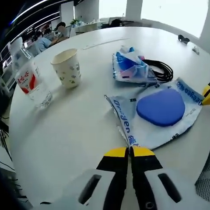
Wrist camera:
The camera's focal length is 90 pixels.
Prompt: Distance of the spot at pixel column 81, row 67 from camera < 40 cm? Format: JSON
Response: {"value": true}

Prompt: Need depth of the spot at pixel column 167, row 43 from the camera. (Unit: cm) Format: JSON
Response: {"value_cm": 43.4}

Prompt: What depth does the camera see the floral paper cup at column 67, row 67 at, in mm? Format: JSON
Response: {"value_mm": 166}

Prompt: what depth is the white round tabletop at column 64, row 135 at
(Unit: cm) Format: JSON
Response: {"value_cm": 15.3}

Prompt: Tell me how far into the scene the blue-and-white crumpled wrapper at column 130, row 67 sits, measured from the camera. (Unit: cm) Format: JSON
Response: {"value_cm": 19.5}

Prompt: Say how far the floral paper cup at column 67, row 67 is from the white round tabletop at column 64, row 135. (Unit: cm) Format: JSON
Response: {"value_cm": 12.8}

